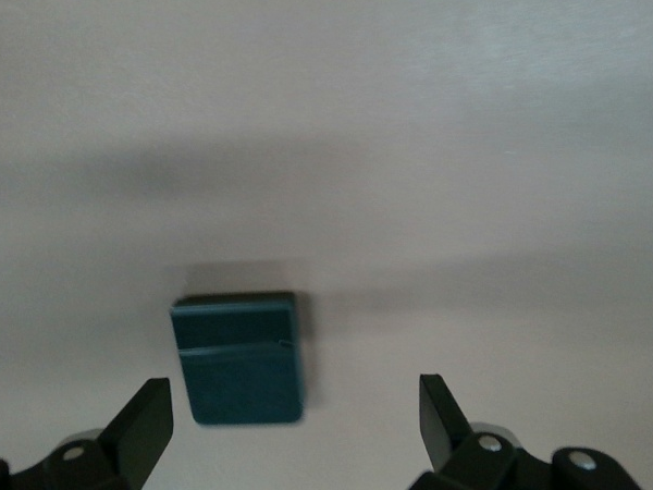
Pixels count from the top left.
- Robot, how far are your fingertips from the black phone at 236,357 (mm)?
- approx. 88mm
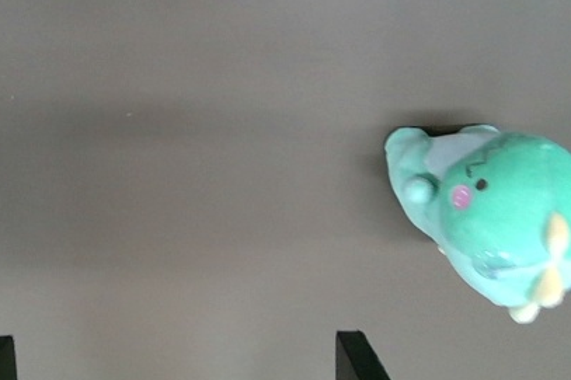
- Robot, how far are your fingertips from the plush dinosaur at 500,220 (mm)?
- approx. 275mm
